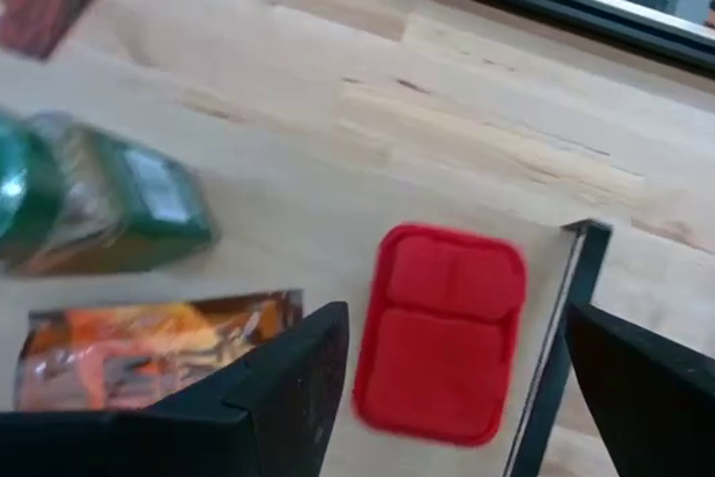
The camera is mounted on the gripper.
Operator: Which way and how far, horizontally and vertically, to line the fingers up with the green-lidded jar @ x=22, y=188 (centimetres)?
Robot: left by 11.4, up by 3.0
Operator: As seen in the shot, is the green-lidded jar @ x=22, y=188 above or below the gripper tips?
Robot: above
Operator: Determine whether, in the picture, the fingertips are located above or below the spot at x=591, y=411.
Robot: above
